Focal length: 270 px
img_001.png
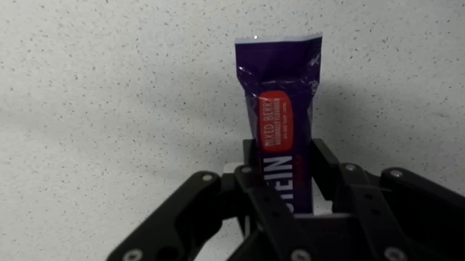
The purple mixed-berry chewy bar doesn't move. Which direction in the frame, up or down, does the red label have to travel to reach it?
up
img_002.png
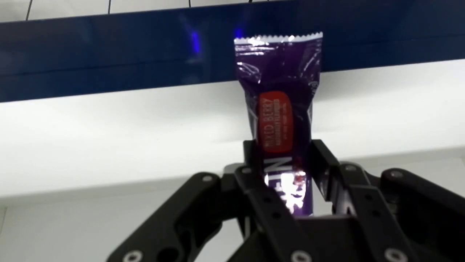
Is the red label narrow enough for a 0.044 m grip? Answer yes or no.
yes
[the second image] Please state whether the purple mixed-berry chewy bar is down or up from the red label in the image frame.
up
